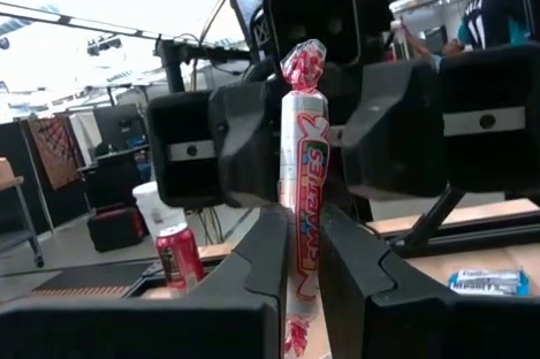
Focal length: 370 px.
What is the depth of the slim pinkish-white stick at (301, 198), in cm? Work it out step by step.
Physical size ≈ 1.2 cm
Endpoints: (278, 198), (321, 199)
Apparent size = √((321 - 278)² + (199 - 198)²) = 43 px
Depth = focal length × physical size / apparent size = 370 × 1.2 / 43 = 10.3 cm
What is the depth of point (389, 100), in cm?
13.8
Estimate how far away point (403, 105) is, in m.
0.140
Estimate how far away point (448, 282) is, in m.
0.494
